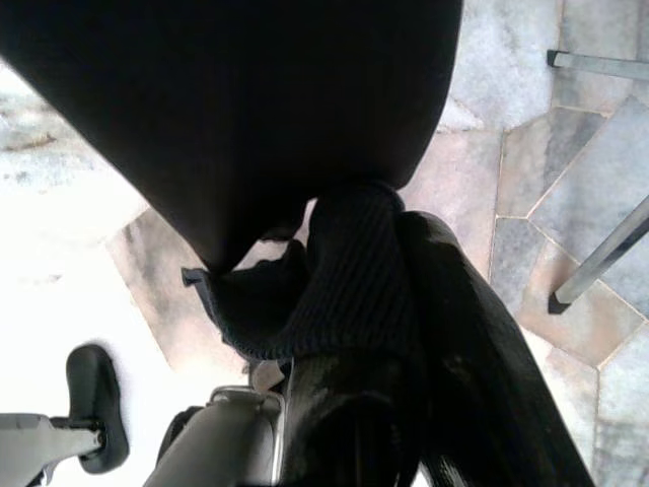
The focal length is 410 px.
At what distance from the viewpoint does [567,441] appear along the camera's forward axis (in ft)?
0.21

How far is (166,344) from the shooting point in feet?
2.08

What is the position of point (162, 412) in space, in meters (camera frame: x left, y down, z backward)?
(0.249, 0.265, -0.624)

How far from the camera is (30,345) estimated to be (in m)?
0.63

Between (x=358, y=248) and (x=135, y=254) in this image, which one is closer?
(x=358, y=248)

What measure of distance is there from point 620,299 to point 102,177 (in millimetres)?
857

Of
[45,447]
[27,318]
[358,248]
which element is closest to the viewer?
[358,248]

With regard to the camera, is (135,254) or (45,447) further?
(135,254)

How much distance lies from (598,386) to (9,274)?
950mm

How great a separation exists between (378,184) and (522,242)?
66.0 centimetres

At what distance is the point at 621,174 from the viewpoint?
681mm

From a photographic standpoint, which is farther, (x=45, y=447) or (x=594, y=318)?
(x=594, y=318)

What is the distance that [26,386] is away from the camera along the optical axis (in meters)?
0.62

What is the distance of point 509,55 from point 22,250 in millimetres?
853

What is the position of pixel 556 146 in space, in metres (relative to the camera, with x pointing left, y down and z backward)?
(-0.383, -0.153, -0.681)

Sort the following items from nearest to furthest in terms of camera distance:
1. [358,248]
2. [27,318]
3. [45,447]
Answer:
[358,248]
[45,447]
[27,318]

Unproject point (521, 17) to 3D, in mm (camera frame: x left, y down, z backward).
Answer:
(-334, -376, -697)

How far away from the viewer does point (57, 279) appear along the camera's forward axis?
0.64 m

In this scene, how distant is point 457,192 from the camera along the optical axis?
669mm

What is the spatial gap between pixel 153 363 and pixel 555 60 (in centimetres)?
80.9

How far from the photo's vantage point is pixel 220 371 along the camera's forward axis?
2.073 ft

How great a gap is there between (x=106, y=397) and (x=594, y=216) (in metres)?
0.82

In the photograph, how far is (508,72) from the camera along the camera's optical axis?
27.11 inches
